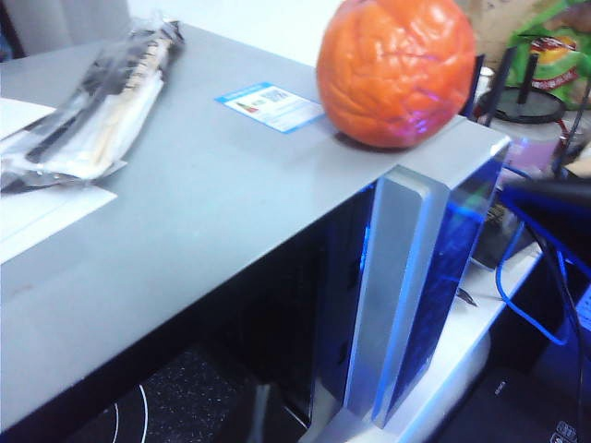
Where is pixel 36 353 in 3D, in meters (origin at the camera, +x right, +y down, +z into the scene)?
(-0.077, 0.038, 0.121)

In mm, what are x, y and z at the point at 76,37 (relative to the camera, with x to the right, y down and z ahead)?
(-320, -261, 593)

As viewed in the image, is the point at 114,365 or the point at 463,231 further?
the point at 463,231

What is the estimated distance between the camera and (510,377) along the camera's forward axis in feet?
2.193

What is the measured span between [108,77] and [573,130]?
0.626 meters

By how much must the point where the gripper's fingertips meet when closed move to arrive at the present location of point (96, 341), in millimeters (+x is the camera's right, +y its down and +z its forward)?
(-52, -2, 30)

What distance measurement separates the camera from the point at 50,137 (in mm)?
205

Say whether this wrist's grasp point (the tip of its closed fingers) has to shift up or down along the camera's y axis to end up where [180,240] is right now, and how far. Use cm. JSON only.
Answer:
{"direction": "up", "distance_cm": 3.1}

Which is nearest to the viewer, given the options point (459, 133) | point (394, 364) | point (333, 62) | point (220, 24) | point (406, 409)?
point (333, 62)

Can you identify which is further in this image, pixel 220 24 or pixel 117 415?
pixel 220 24

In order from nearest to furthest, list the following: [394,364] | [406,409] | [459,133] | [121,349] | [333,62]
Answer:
[121,349] < [333,62] < [459,133] < [394,364] < [406,409]

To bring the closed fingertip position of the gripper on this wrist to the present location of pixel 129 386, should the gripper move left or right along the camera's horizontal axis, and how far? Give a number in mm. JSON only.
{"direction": "left", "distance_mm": 46}

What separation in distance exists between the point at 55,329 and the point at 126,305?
2.1 cm

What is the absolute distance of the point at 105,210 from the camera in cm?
17.3

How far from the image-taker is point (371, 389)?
1.033 feet

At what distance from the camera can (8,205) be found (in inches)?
6.71

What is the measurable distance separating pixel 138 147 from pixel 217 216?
0.072 metres

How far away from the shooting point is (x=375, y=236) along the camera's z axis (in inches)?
9.15

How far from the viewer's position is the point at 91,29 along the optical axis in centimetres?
54.9

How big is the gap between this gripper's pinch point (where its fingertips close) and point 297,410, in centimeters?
25.3

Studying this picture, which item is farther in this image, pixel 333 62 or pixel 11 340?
pixel 333 62

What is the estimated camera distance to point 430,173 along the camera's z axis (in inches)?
8.10

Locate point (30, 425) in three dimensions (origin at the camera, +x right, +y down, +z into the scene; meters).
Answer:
(-0.072, 0.053, 0.110)

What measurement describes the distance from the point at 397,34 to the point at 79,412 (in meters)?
0.175

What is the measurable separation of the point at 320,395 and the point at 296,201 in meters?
0.193

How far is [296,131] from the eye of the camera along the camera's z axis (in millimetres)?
234

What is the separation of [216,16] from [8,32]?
237 mm
